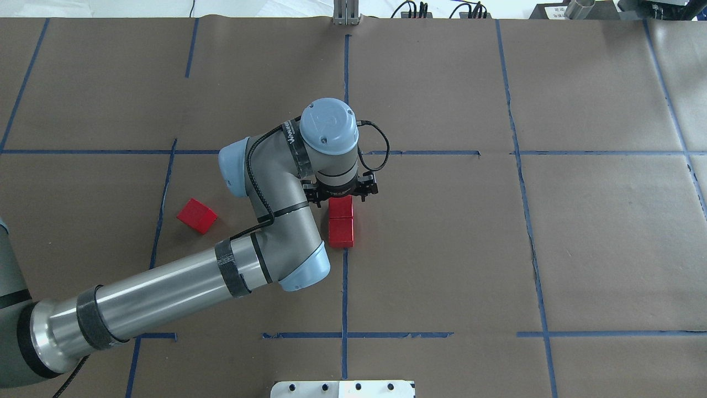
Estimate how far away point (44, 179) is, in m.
0.862
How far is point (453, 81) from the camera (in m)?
0.974
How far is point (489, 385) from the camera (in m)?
0.729
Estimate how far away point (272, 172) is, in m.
0.519
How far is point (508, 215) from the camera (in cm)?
85.0
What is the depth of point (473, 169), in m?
0.889
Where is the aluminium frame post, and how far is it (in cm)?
(344, 12), 99.2 cm
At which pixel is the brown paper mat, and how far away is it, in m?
(535, 226), 0.835 m
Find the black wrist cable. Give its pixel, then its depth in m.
(359, 122), 0.928 m
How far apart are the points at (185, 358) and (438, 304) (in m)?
0.504
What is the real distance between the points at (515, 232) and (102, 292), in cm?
74.6
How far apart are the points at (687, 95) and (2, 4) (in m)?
1.945
